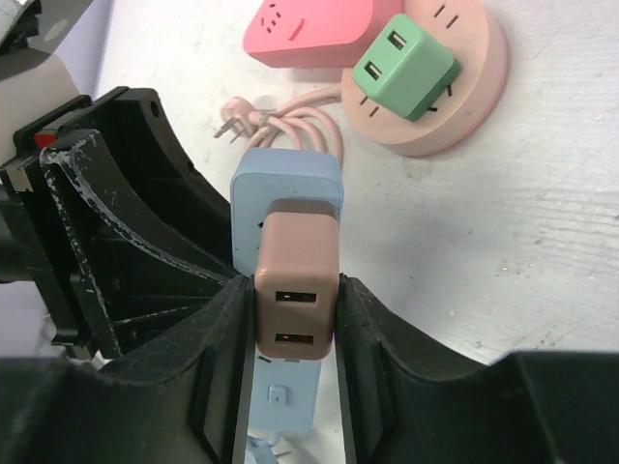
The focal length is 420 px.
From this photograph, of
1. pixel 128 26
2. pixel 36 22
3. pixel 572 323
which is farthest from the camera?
pixel 128 26

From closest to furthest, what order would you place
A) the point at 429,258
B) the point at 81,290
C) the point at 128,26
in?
1. the point at 81,290
2. the point at 429,258
3. the point at 128,26

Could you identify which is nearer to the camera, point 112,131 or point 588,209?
point 112,131

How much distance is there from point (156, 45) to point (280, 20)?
0.324 meters

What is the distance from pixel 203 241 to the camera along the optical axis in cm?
20.8

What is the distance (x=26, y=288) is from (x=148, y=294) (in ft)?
2.127

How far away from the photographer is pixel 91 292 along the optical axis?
6.29 inches

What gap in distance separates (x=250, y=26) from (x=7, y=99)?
22.8 cm

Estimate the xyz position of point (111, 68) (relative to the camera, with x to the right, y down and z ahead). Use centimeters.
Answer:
(-30.8, -25.5, 64.2)

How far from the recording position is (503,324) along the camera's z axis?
23.2 cm

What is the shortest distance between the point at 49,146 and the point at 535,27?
0.252 metres

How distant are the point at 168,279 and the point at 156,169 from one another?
0.053 meters

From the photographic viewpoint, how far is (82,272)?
162mm

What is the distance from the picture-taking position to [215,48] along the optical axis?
45.3 cm

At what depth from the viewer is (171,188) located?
0.194 m

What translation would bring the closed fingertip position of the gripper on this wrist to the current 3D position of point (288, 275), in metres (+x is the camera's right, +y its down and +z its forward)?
(-0.001, -0.005, -0.026)

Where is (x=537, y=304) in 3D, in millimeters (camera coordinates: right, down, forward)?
(120, 38, 222)

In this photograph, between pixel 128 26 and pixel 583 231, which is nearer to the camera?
pixel 583 231

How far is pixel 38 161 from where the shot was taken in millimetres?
140

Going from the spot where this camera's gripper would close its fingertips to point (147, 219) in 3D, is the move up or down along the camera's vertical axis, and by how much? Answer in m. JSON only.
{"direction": "up", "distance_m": 0.023}

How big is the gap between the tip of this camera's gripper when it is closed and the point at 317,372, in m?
0.079

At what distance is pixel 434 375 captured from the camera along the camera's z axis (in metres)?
0.062

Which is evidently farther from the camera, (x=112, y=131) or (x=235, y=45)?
(x=235, y=45)

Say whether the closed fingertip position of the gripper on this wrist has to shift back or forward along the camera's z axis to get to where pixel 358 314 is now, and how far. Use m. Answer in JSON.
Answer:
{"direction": "back", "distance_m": 0.045}

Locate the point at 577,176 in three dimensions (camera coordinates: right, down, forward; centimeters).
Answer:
(13.7, -2.9, 21.6)

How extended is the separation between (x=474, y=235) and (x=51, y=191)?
214 mm

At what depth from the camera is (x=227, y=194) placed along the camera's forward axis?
0.408 meters
